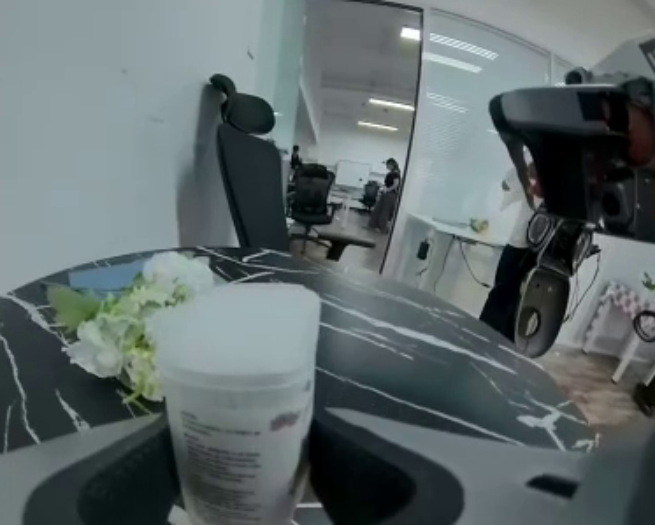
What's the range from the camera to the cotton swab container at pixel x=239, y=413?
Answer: Maybe 5.5cm.
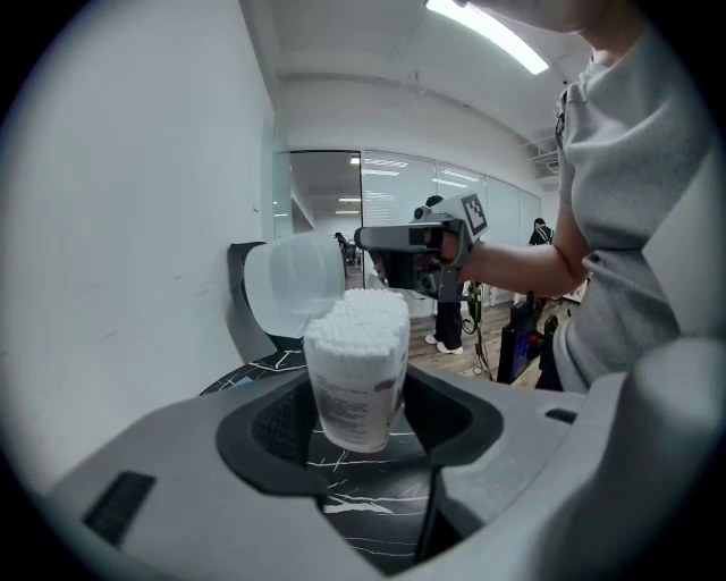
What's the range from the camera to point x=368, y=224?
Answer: Maybe 215.5cm.
